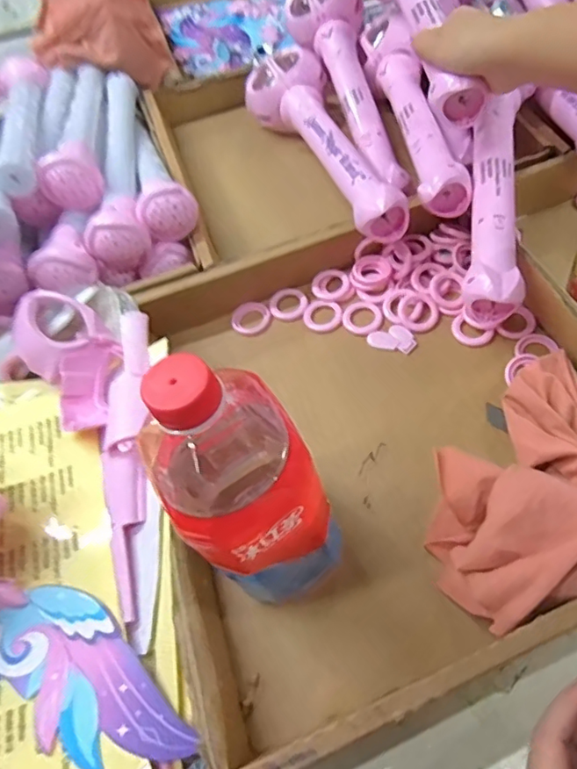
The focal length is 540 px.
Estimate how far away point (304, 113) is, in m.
0.555
